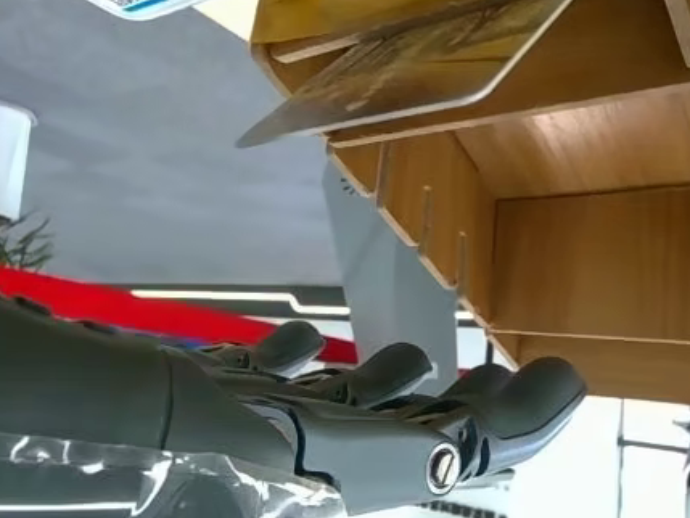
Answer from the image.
- pixel [552, 322] vs pixel [685, 160] nearer: Pixel [685, 160]
- pixel [679, 201] distance to camera: 20.1 cm
- pixel [552, 322] ↔ pixel [84, 309] distance: 82.2 cm
- more distant: pixel [636, 256] or pixel [84, 309]: Pixel [84, 309]
